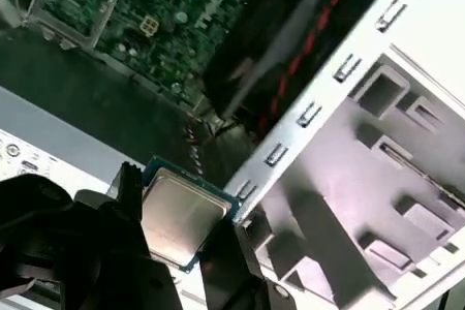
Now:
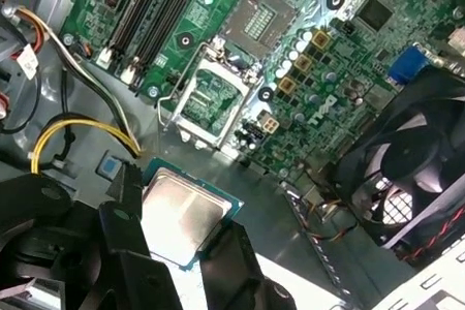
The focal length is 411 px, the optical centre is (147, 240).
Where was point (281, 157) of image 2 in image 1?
[171, 69]
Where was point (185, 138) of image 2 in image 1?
[48, 36]
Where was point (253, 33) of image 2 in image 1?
out of view
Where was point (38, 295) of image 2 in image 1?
out of view
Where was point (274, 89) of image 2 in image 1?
out of view
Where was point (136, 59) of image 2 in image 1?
out of view
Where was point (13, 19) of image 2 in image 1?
out of view
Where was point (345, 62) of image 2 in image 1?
out of view
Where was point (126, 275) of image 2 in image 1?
on the gripper
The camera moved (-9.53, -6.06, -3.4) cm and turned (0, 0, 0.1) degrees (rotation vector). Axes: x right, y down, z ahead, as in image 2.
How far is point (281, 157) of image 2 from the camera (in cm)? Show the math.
In image 1: (171, 69)
Lens distortion: small
Without the rotation = (171, 69) rotated by (0, 0, -0.1) degrees = (171, 69)
Shift in x = 171 - 281 = -110 px
Pixels from centre = 171 - 147 = 24 px
Depth = (focal length * move right - pixels from centre * move ahead) / shift = (411 * (-9.53) - 24 * (-3.4)) / (-110) = (-3916.83 - (-81.6)) / (-110) = -3835.23 / (-110) = 34.9 cm
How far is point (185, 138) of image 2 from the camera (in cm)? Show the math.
In image 1: (48, 36)
Lens distortion: small
Without the rotation = (48, 36) rotated by (0, 0, -0.1) degrees = (48, 36)
Shift in x = 48 - 185 = -137 px
Pixels from centre = 48 - 147 = -99 px
Depth = (focal length * move right - pixels from centre * move ahead) / shift = (411 * (-9.53) - (-99) * (-3.4)) / (-137) = (-3916.83 - 336.6) / (-137) = -4253.43 / (-137) = 31.0 cm
